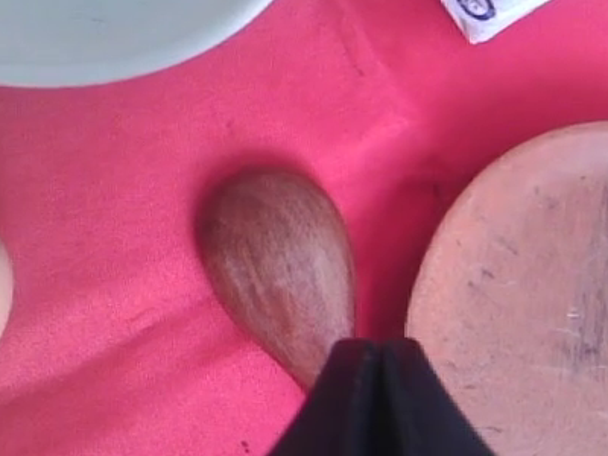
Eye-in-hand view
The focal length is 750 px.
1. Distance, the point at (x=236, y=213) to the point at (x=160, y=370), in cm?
4.4 cm.
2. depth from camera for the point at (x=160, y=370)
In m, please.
0.199 m.
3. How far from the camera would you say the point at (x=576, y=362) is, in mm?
211 mm.
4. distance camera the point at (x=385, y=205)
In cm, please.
21.6 cm.
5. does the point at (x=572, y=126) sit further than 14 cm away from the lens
Yes.
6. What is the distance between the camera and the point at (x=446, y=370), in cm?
20.1 cm.
